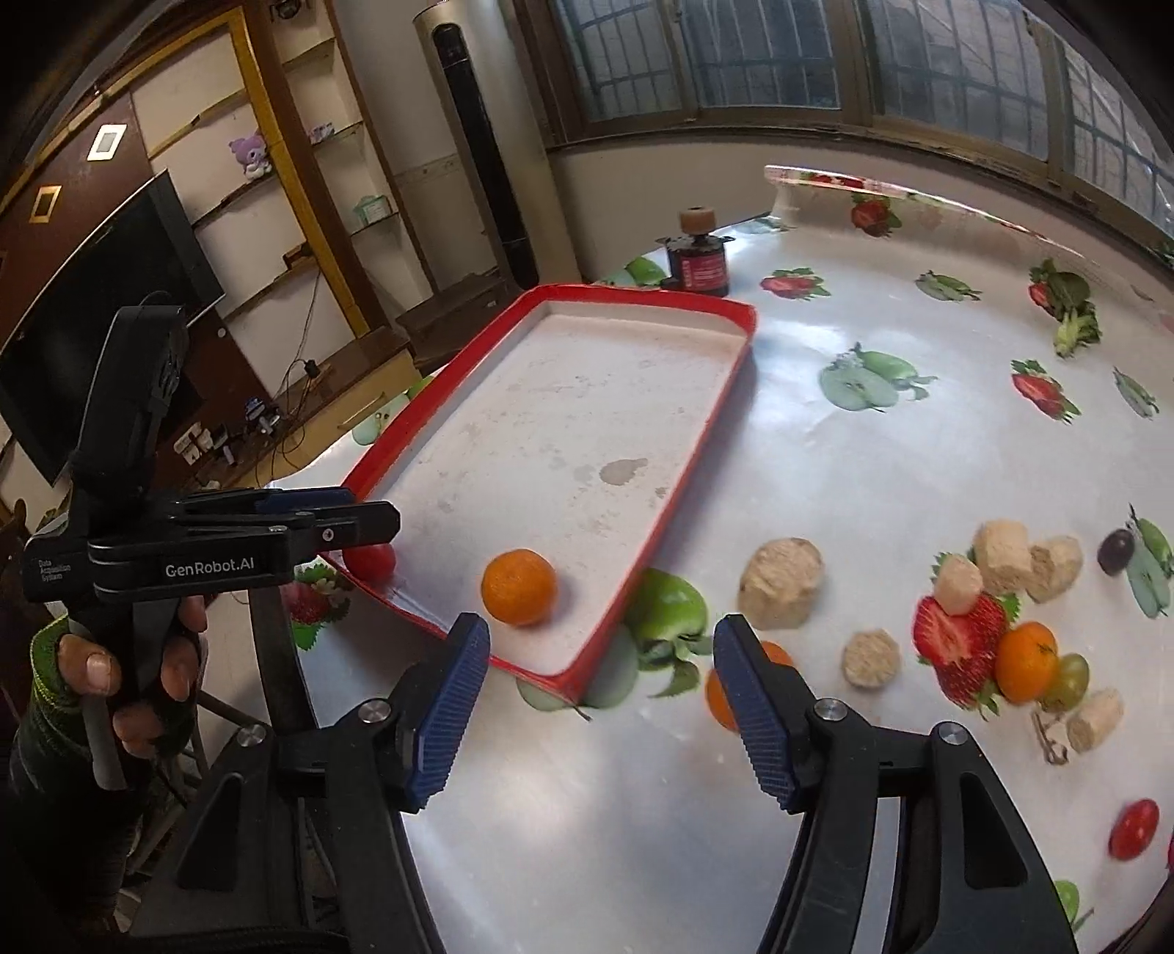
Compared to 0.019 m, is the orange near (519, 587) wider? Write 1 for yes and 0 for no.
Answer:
1
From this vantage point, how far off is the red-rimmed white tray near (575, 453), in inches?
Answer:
The camera is 10.9 in from the red-rimmed white tray near (575, 453).
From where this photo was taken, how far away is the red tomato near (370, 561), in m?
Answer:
I'd estimate 0.228 m.
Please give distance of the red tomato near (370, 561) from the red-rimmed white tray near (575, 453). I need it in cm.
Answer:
My estimate is 13.8 cm.
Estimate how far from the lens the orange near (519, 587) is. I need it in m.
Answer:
Around 0.191 m.
